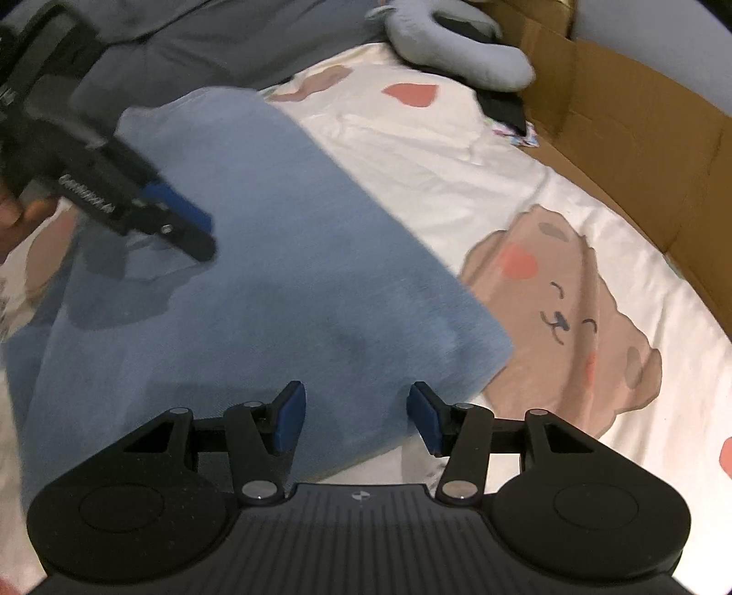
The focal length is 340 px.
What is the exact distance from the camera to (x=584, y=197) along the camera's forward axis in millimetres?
317

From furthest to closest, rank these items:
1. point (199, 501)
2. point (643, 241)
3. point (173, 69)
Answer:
1. point (173, 69)
2. point (643, 241)
3. point (199, 501)

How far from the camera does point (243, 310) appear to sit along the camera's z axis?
0.21 metres

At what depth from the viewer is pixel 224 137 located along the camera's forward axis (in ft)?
1.03

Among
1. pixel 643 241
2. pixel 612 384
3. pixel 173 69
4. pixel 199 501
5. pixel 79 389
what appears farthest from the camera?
pixel 173 69

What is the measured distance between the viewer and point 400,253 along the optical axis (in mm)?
220

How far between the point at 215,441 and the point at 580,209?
0.39 m

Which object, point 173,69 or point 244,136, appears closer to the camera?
point 244,136

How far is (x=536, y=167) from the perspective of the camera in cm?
37.0

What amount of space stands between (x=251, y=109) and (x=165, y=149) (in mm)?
114

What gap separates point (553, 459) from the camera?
6.0 centimetres

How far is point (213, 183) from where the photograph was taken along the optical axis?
10.87 inches

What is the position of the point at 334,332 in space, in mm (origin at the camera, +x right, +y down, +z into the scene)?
(-17, 13, 194)

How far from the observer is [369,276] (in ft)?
0.69

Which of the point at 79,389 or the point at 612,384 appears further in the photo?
the point at 612,384

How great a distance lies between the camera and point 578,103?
0.41 metres

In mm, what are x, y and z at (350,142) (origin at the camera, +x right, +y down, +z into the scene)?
(-17, -213, 398)

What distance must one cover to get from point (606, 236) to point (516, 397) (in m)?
0.23

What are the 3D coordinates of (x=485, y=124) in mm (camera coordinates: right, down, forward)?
(179, -271, 422)

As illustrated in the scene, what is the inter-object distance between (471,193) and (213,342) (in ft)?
0.98

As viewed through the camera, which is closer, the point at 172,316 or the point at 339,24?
the point at 172,316

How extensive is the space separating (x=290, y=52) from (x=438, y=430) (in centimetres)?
64.1

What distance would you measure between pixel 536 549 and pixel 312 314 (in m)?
0.18
